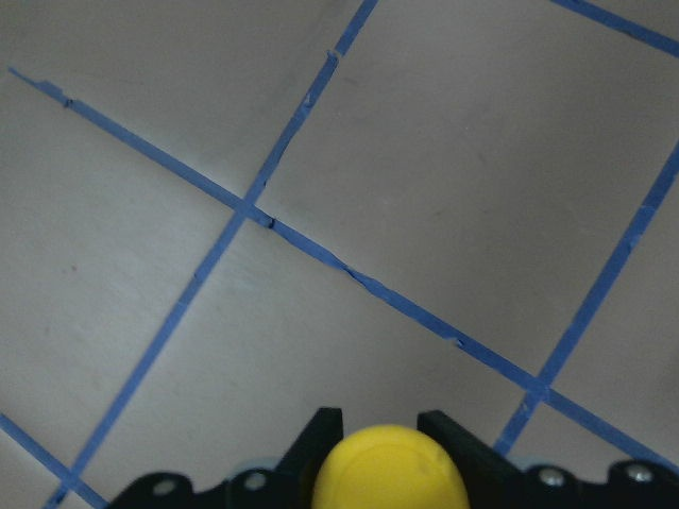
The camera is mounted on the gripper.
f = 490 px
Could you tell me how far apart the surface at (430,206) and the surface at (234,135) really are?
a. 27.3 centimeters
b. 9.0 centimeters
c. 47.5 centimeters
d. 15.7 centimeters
d
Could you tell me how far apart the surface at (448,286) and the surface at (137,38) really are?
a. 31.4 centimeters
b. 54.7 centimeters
a
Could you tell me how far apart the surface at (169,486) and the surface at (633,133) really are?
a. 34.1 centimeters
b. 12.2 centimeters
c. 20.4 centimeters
a
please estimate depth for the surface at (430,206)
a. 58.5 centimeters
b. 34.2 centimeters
b
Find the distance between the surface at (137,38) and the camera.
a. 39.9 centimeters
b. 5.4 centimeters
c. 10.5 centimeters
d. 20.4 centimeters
a
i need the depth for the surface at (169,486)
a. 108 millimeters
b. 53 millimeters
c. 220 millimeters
a
